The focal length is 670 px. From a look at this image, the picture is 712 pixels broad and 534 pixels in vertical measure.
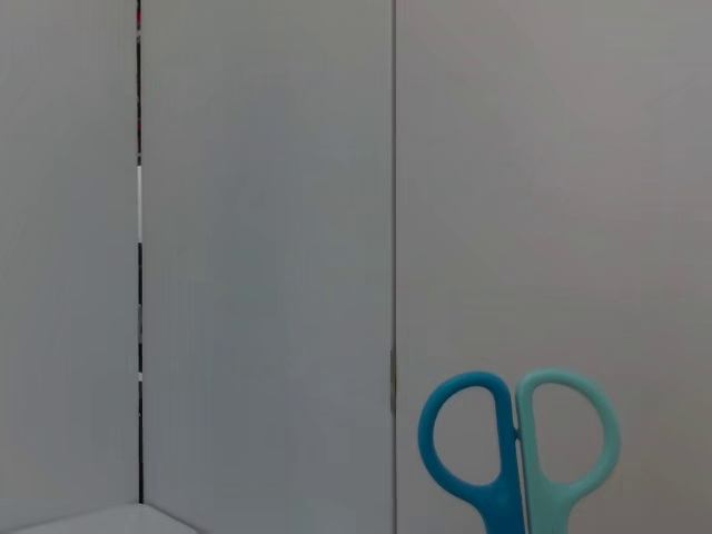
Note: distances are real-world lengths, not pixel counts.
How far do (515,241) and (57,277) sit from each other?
0.516 m

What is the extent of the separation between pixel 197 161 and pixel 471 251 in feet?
1.157

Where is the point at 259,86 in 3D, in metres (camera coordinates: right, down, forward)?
(-0.092, -0.161, 0.599)

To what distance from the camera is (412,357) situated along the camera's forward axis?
18.68 inches

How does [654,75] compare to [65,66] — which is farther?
[65,66]

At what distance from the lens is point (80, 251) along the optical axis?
0.730m

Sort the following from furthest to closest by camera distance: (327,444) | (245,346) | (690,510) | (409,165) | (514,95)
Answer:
(245,346) → (327,444) → (409,165) → (514,95) → (690,510)

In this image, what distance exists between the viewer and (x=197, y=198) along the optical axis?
682 millimetres

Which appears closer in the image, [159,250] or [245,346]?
[245,346]

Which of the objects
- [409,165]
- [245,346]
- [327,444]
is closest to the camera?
[409,165]

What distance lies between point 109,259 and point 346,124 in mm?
369

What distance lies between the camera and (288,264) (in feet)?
1.888

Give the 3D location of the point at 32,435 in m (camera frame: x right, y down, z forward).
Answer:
(-0.342, 0.173, 0.704)

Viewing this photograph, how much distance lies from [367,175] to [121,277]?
385 millimetres

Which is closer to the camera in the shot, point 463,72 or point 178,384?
point 463,72

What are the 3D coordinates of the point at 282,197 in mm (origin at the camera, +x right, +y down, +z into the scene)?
(-70, -61, 580)

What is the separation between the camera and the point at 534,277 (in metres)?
0.401

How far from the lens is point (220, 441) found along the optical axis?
65.9 cm

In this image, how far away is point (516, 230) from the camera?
1.341ft

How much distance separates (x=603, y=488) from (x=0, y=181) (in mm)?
616

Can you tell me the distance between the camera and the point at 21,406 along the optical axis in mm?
697

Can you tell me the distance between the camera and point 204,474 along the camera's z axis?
68.4cm

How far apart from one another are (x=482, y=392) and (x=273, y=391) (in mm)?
229
